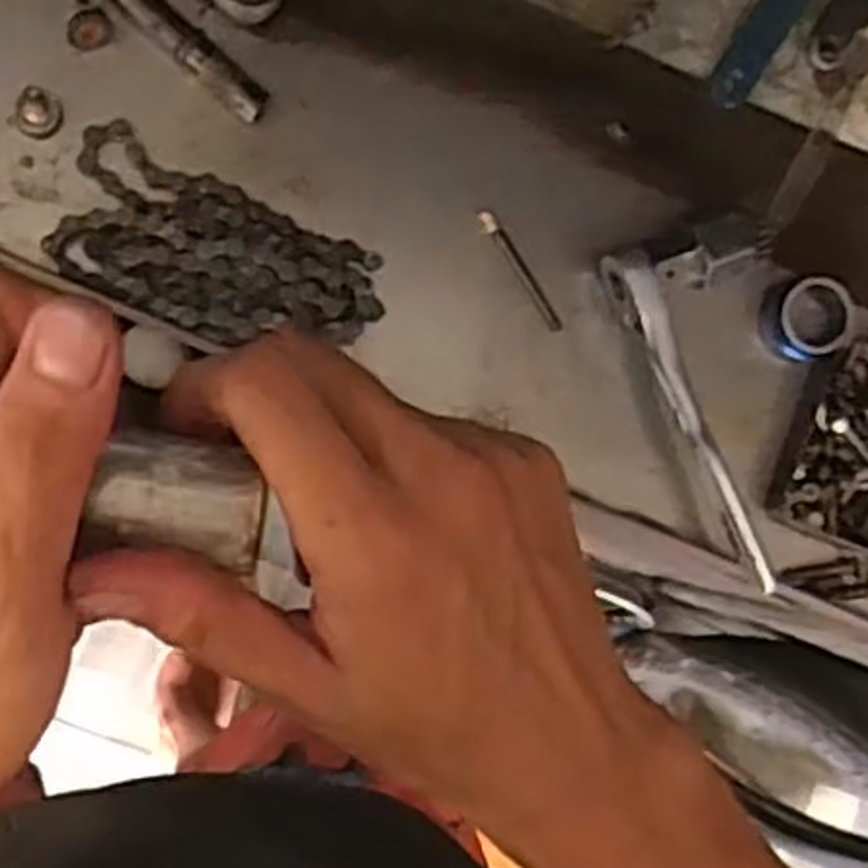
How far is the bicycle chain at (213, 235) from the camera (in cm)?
51.4
